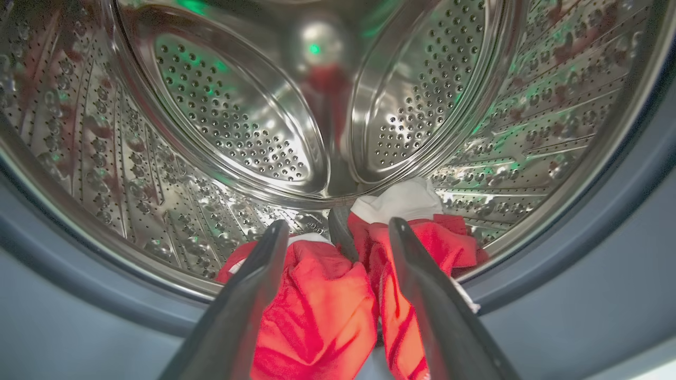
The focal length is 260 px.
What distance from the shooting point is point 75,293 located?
0.452 feet

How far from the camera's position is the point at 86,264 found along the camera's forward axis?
150 millimetres

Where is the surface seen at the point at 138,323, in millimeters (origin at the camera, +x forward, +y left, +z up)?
(157, 125, -87)

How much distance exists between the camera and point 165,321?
16.5cm

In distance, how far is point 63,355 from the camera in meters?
0.117

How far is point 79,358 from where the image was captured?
122 mm

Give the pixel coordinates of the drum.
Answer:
[237, 121]

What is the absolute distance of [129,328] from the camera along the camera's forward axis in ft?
0.497

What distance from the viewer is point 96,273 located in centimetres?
15.2

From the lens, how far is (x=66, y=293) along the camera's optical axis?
0.438 feet
